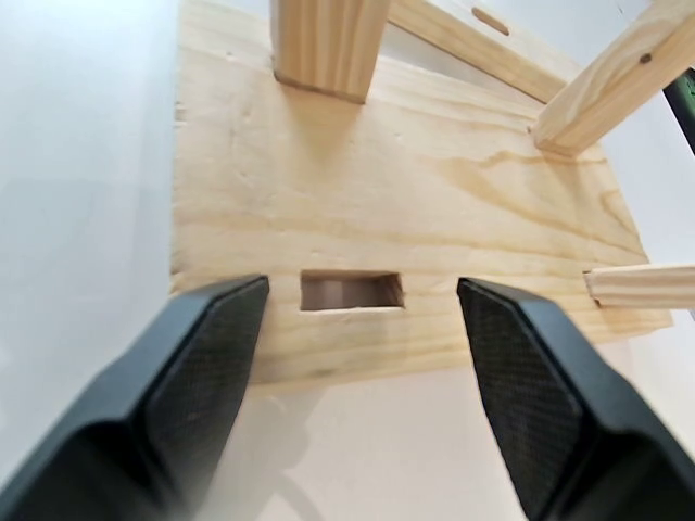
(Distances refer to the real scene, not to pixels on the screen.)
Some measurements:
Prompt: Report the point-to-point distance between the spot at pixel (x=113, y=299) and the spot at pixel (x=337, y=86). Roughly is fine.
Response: 4 inches

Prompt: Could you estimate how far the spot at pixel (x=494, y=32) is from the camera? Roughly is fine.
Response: 8 inches

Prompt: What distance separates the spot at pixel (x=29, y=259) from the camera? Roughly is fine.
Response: 4 inches

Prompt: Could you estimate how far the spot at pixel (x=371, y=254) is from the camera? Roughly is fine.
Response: 5 inches

